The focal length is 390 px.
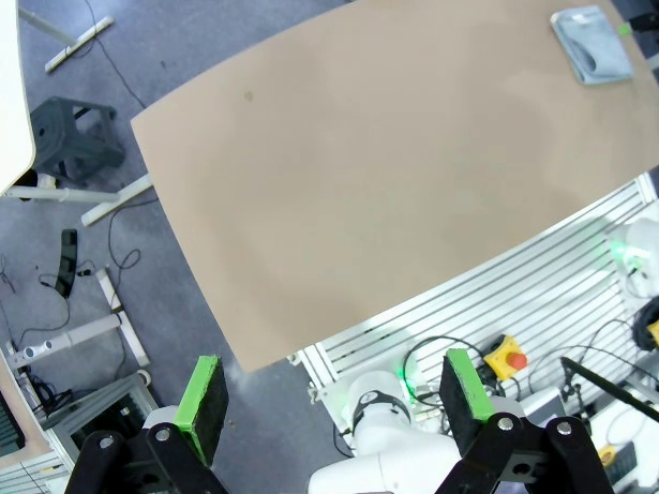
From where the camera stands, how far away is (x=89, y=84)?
5.526 feet

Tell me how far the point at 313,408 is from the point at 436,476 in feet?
4.215

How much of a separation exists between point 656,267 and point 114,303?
2.112 m

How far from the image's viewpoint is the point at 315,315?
0.740 metres

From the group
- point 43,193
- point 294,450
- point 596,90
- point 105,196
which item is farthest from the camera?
point 294,450

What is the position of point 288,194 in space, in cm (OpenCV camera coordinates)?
(-7.7, -10.0, 73.4)

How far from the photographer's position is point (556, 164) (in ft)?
2.279

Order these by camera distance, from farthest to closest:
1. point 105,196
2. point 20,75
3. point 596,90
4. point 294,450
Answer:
point 294,450 → point 105,196 → point 20,75 → point 596,90

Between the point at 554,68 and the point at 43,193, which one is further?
the point at 43,193

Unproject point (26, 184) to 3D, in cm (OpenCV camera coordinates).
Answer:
(-154.3, -32.6, 153.5)

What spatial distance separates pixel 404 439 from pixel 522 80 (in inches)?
28.48

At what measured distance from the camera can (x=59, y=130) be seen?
1.276 meters

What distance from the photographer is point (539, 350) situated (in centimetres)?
85.0

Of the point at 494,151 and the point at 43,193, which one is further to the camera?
the point at 43,193

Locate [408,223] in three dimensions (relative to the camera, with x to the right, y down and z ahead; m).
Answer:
(0.149, -0.045, 0.721)

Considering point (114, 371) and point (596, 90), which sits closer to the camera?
point (596, 90)

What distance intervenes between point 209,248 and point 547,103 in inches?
29.91

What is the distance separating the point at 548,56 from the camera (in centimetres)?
68.4

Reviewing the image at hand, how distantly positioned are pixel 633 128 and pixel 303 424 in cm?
171.4

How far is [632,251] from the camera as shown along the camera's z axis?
2.539 feet

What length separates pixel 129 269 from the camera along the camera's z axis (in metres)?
1.722

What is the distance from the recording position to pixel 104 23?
5.345ft

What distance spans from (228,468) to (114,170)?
1.608m
